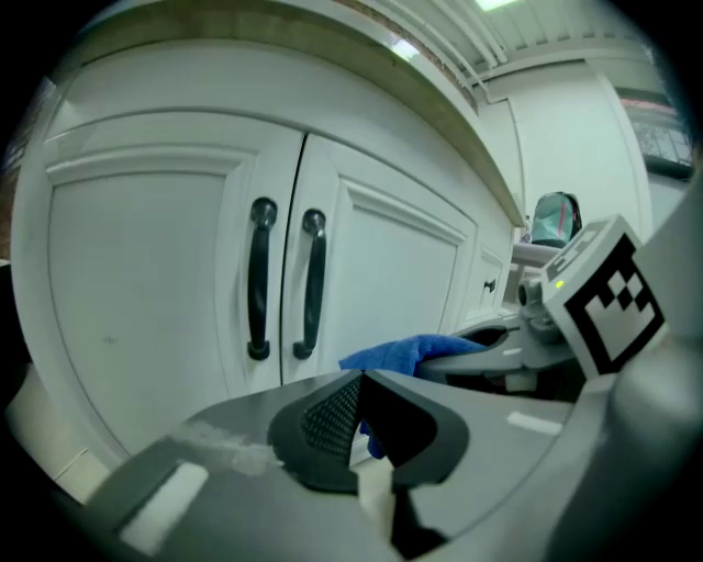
[INFO] pixel [480, 314] range from camera (centimeters): 35.4
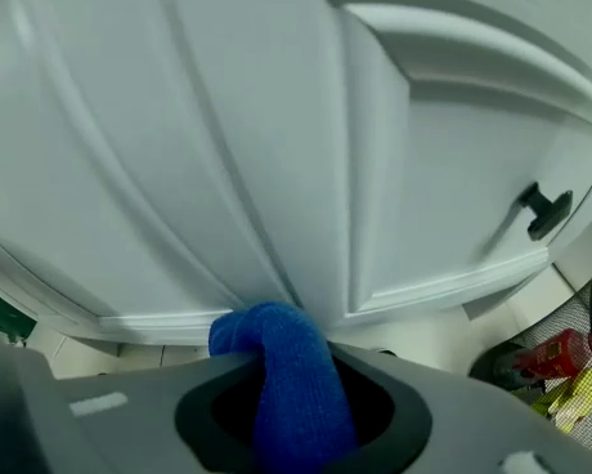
[INFO] pixel [290, 362] range from camera (centimeters): 7.0
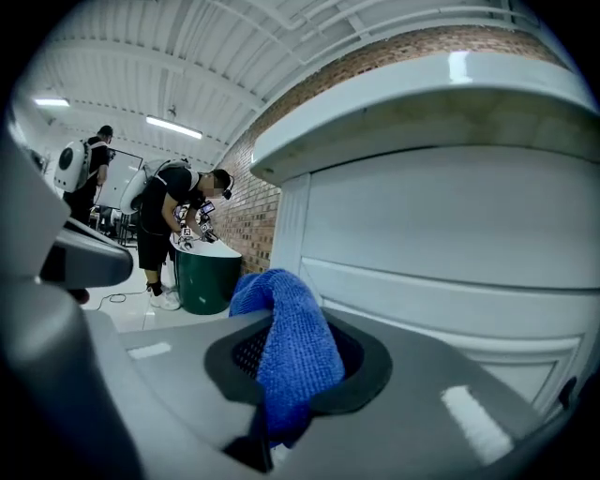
[INFO] pixel [196, 305] range from camera (centimeters): 91.2
